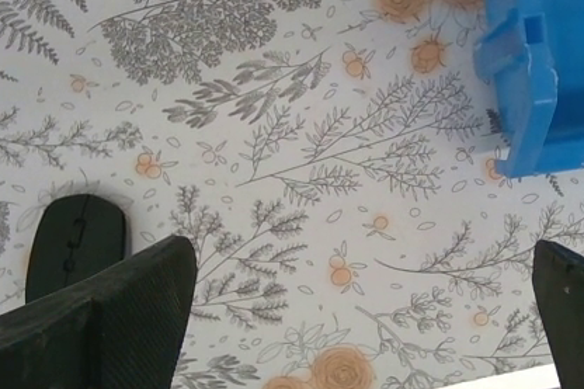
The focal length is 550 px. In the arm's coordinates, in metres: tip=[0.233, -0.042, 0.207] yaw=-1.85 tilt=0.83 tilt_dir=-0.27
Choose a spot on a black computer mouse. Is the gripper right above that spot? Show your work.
Black computer mouse: pixel (83, 236)
Spot straight below the gripper: (369, 199)
Error right in the picture ≈ -0.174 m
Error up in the picture ≈ -0.021 m
Picture right, in the arm's axes = (cos(yaw), sin(yaw)) = (cos(-1.85), sin(-1.85)) = (-0.276, -0.961)
Picture up, in the arm's axes = (-sin(yaw), cos(yaw)) = (0.961, -0.276)
Move = error right × picture right + error up × picture up = -0.174 × (-0.276, -0.961) + (-0.021) × (0.961, -0.276) = (0.028, 0.173) m
Goal = tip + move = (0.233, -0.042) + (0.028, 0.173) = (0.261, 0.131) m
Length of the move = √(0.028² + 0.173²) = 0.175 m
Lined up (within 0.02 m)? 0.175 ≥ 0.02, so no
